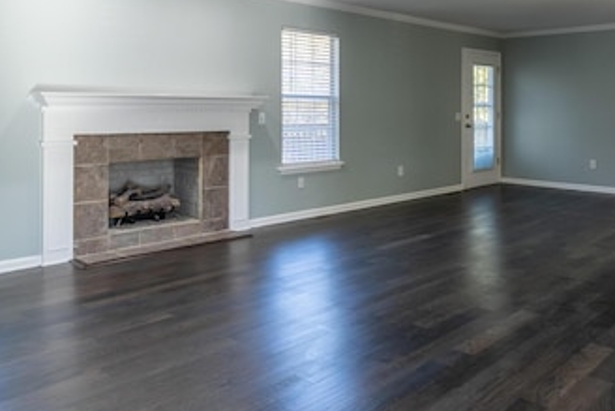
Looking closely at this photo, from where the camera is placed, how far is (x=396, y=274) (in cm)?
432

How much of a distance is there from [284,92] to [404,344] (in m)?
3.94

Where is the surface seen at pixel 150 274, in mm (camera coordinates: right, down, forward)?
(-1076, 484, 4685)

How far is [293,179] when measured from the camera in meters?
6.61

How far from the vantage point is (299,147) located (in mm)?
6647

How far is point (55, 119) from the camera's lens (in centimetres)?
495

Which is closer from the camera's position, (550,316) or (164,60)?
(550,316)

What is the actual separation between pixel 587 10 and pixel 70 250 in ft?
19.4

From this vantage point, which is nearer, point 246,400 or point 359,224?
point 246,400

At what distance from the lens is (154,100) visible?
17.5ft

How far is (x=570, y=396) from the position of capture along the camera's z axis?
93.8 inches

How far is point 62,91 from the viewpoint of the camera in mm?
4932

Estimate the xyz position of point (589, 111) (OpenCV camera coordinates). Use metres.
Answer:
(3.99, -1.32, 8.09)

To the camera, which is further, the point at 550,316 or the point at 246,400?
the point at 550,316

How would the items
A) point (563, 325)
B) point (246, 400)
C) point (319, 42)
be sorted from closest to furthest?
point (246, 400) < point (563, 325) < point (319, 42)

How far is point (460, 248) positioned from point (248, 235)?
2.01 meters

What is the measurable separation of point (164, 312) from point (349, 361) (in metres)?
1.35

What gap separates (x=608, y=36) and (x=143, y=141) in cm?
617

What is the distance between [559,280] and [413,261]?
3.71ft

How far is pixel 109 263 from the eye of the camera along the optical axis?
505 cm

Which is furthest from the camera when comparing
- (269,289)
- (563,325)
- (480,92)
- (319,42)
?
(480,92)

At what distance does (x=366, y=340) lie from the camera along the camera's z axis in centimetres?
315

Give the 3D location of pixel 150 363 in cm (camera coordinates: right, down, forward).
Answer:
(-69, 72, 306)
